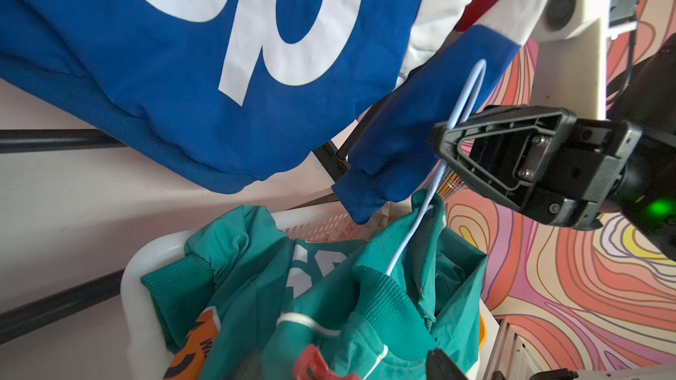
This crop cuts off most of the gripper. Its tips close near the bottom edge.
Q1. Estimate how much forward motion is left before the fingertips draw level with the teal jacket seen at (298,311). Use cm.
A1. 4.4

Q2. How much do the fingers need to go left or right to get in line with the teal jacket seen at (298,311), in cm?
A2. left 2.4

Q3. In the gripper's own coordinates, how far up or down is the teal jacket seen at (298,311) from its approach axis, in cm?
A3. down 2.1

